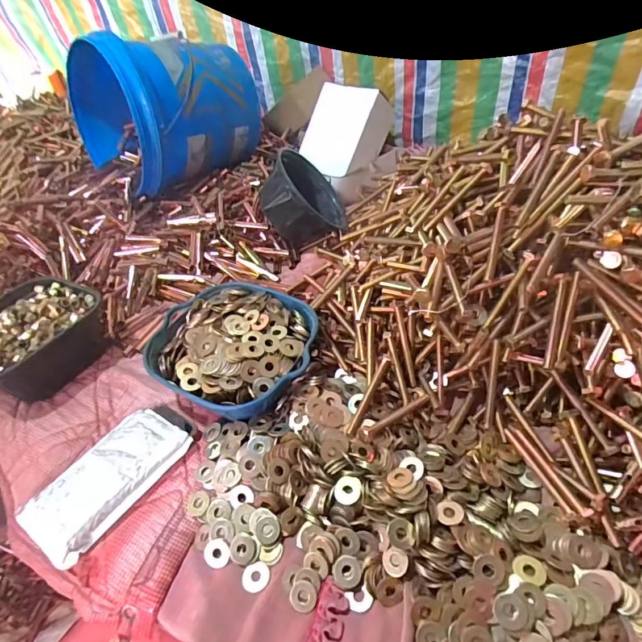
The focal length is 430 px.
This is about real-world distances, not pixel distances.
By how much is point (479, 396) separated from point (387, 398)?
10.9cm

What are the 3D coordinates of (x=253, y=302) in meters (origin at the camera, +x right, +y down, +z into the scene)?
(-0.089, -0.024, 0.571)

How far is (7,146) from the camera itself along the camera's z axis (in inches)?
38.96

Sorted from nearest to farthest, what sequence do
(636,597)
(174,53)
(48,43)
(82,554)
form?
(636,597) → (82,554) → (174,53) → (48,43)

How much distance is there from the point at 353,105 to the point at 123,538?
0.763m

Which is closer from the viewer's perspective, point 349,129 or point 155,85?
point 155,85

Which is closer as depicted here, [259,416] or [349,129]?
[259,416]

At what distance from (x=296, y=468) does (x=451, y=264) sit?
0.272 meters

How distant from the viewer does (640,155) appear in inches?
17.81

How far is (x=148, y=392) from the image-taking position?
0.558 meters

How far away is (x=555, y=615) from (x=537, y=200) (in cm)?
38.2

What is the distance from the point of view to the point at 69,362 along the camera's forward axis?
0.579m

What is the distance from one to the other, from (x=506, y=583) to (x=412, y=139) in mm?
941

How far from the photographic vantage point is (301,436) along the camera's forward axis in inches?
18.24

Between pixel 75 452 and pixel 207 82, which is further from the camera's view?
pixel 207 82

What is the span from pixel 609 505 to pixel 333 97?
0.771 m

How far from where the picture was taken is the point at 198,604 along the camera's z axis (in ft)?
1.289

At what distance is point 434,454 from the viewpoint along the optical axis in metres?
0.454

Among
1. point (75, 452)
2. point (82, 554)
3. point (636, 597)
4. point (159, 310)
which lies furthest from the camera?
point (159, 310)

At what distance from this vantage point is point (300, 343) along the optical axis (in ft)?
1.702

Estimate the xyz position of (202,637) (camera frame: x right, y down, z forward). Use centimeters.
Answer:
(-10.2, 27.3, 37.4)

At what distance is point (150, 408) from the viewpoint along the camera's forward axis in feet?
1.760

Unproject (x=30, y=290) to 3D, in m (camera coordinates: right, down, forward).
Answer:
(-0.419, -0.044, 0.624)
